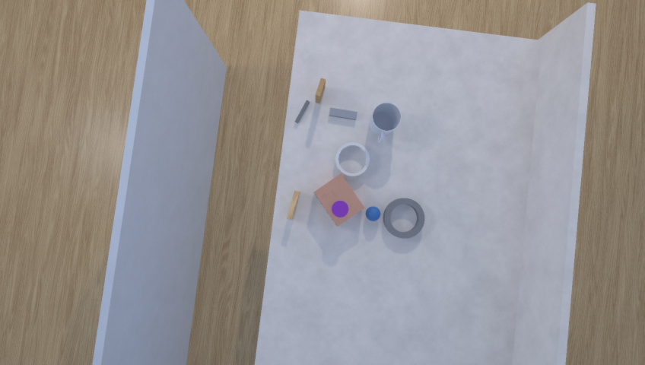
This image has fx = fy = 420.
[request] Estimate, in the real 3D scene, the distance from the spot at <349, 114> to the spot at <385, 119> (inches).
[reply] 4.0 in.
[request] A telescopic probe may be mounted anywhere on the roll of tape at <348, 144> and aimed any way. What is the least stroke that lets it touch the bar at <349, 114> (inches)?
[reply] 2.6 in.
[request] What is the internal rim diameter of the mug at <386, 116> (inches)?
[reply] 2.8 in.
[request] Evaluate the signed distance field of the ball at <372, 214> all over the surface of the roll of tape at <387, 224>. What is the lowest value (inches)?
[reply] 0.4 in.
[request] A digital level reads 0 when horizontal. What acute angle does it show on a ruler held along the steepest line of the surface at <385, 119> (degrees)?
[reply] 1 deg.
